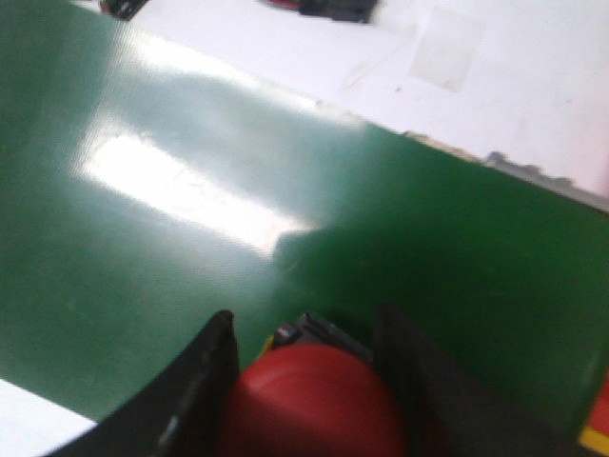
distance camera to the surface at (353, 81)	25.9 cm
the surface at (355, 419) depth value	8.8 cm
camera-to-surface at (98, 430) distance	6.8 cm
